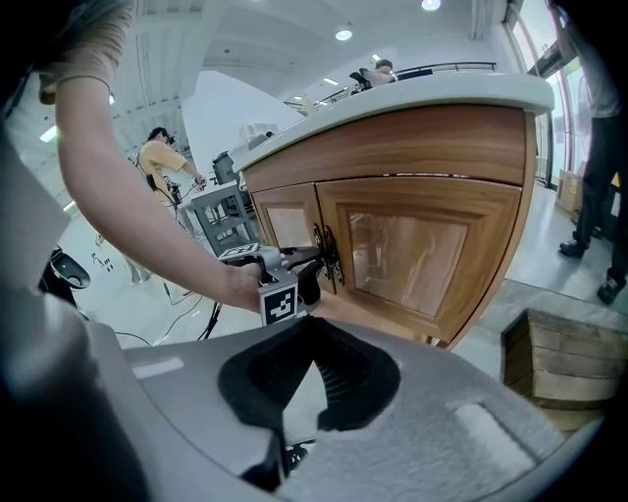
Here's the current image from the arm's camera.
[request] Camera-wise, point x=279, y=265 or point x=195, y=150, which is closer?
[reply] That's point x=279, y=265.
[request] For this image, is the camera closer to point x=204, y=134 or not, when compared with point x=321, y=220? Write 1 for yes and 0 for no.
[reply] 0
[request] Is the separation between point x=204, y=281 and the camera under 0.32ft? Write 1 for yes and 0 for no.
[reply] 0
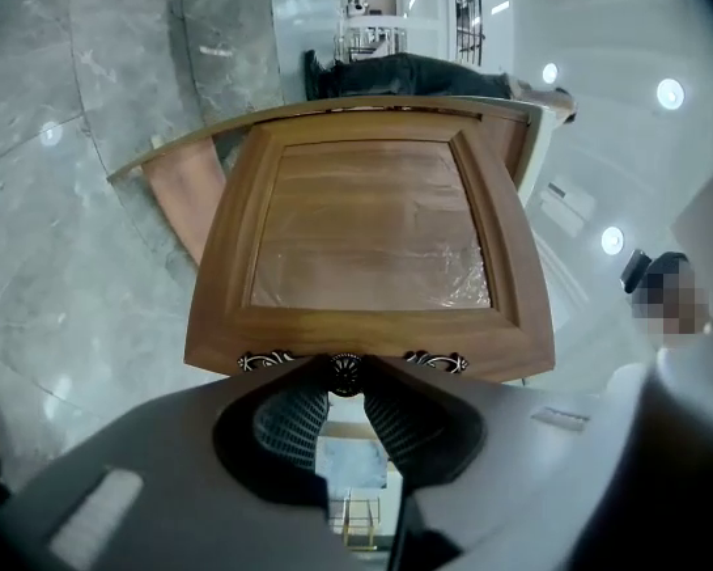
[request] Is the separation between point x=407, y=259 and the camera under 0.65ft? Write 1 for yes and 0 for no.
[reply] 1
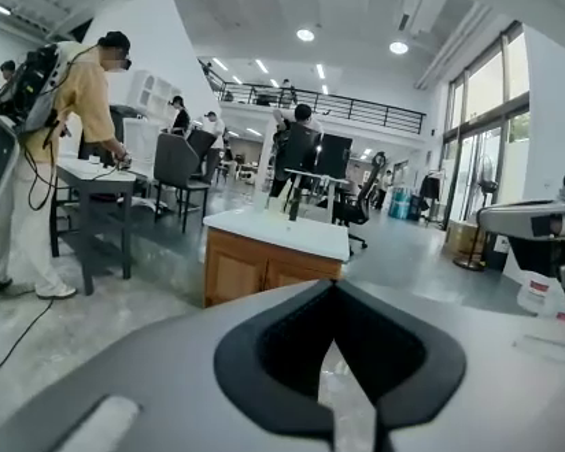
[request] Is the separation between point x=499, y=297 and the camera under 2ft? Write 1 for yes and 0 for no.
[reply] 0
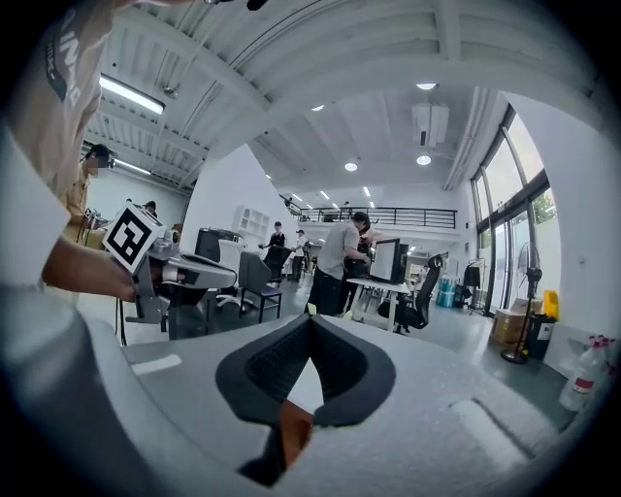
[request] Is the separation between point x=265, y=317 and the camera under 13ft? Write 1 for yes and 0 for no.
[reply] 1
